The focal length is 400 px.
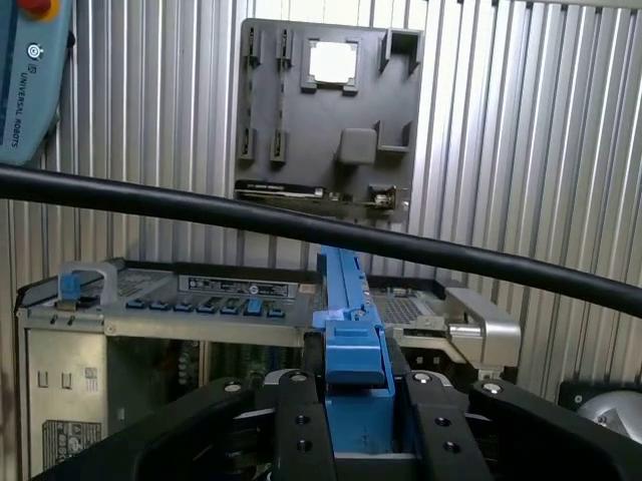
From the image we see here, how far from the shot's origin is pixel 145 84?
0.459 metres

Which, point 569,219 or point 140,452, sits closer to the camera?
point 140,452

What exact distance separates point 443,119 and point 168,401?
0.470 meters

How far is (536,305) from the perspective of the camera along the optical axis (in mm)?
496

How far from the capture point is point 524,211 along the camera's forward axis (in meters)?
0.481

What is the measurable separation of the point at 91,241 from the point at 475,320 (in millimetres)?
442

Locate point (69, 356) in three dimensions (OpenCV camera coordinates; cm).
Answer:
(-20.8, 9.3, 32.4)

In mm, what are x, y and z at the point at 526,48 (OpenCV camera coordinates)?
(242, -232, 461)

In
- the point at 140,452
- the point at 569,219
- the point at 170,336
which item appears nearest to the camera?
the point at 140,452

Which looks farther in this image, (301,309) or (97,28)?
(97,28)

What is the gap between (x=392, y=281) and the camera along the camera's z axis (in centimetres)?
47.1

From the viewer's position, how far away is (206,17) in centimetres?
44.9

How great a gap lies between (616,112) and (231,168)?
0.468m

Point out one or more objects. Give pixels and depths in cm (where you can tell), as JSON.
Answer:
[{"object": "disk", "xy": [350, 336], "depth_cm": 12.4}, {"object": "black cable", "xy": [302, 225]}]

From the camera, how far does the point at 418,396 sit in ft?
0.330

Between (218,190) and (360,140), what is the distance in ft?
0.711

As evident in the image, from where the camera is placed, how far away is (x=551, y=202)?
1.568 ft

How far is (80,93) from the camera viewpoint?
456 mm
